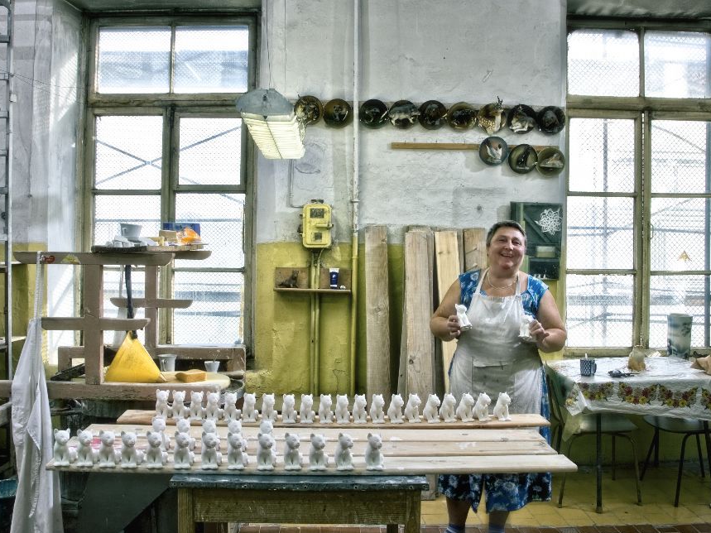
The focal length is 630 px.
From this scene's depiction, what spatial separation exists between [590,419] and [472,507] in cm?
110

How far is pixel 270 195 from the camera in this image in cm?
485

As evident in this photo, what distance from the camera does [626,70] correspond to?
5.38 metres

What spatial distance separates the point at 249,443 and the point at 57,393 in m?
1.09

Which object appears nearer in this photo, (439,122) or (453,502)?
(453,502)

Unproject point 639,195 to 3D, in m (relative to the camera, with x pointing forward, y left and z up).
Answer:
(5.39, -2.44, 0.61)

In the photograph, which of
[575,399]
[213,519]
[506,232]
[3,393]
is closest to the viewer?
[213,519]

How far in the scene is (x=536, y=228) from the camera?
15.9ft

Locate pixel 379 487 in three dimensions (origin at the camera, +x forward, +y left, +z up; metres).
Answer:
(2.41, -0.09, -0.84)

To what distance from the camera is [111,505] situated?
297 cm

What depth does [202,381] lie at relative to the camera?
356cm

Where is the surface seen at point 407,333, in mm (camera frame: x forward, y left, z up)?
(4607, -381, -485)

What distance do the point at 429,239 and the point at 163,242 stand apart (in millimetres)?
1958

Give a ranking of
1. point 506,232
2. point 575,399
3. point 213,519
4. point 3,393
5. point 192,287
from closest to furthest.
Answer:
point 213,519, point 3,393, point 506,232, point 575,399, point 192,287

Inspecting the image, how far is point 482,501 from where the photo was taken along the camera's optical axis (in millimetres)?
4418

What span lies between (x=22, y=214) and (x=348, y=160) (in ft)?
8.37

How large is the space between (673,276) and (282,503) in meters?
4.33

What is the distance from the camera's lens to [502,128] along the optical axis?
16.0 feet

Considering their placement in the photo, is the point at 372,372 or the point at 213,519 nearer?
the point at 213,519

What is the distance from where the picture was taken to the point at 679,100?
539 centimetres

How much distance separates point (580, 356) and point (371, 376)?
1879mm

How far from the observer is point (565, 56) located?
16.2ft

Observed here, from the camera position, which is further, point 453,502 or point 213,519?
point 453,502
